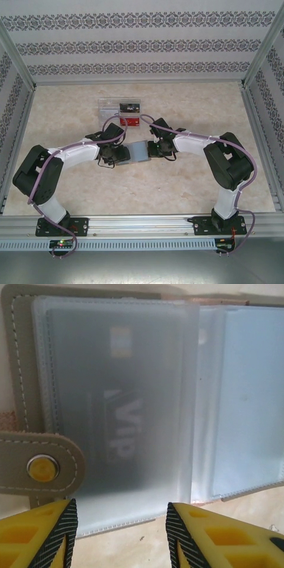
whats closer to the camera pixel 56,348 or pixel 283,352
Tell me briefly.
The nearer one is pixel 56,348.
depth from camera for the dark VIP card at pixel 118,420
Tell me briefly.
It's roughly 96 millimeters from the lens.
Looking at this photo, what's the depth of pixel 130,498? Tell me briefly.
Estimated at 109 millimeters.
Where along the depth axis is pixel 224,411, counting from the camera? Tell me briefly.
117 millimeters or so.
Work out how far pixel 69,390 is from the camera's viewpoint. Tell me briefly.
Maybe 86 millimeters.
